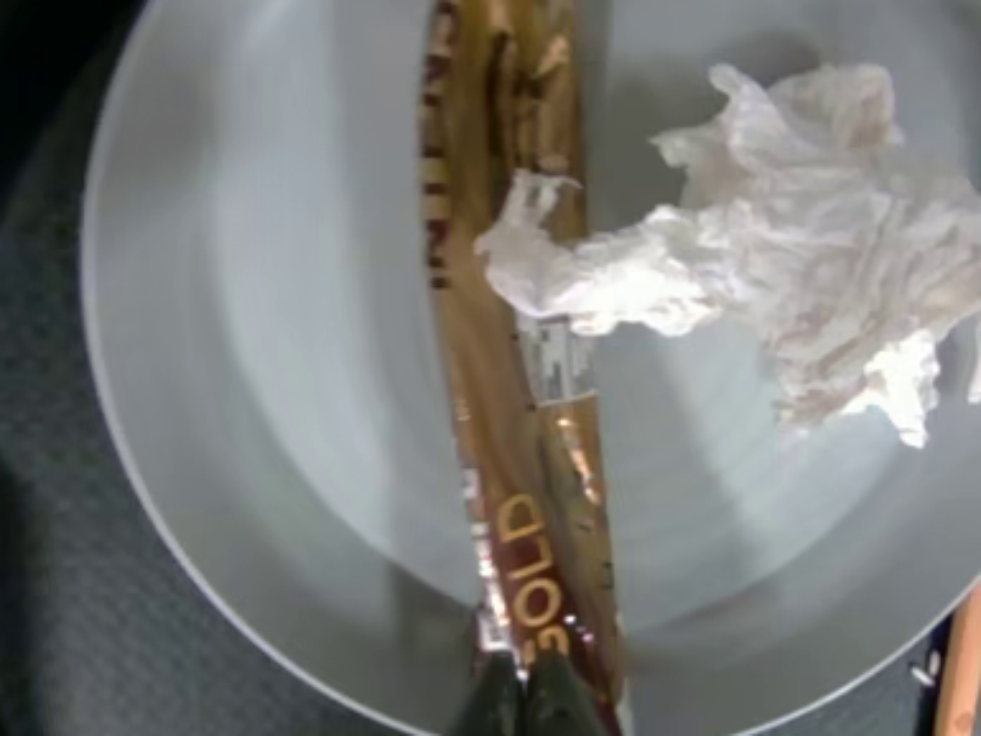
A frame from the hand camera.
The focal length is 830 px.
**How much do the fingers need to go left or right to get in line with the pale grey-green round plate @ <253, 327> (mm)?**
Left by 56 mm.

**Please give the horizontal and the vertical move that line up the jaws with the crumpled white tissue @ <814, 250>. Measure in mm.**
Right by 45 mm and up by 37 mm.

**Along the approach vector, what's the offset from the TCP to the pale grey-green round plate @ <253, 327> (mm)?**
About 85 mm.

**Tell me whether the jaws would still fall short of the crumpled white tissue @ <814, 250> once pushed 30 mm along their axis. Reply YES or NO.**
YES.

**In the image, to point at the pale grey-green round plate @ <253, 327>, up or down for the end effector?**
Up.

